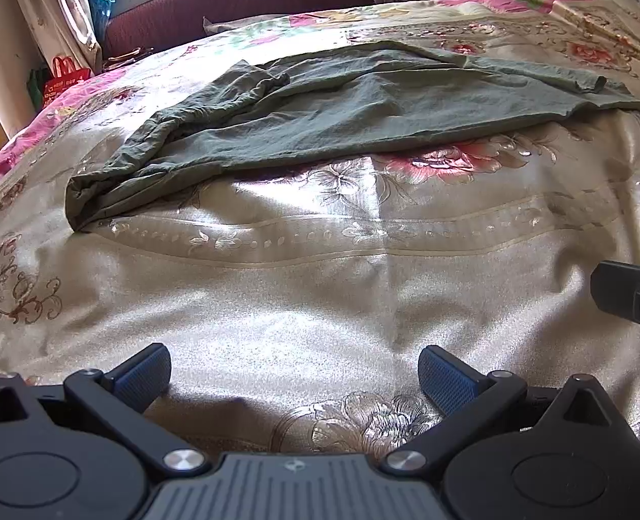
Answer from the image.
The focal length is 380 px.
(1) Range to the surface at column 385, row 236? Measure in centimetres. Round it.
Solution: The depth is 23 cm.
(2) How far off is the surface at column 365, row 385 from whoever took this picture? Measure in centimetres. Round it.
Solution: It's 16 cm away.
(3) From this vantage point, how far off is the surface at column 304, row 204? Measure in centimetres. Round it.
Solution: That's 26 cm.
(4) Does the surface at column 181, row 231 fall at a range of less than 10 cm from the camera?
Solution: no
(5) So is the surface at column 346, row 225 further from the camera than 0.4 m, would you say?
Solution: no
